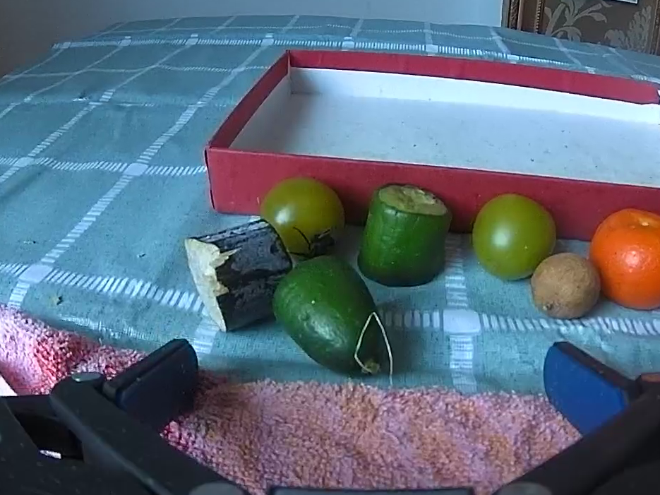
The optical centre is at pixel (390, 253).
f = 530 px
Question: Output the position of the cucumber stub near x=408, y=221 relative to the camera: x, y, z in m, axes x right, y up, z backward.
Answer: (0.014, -0.001, -0.196)

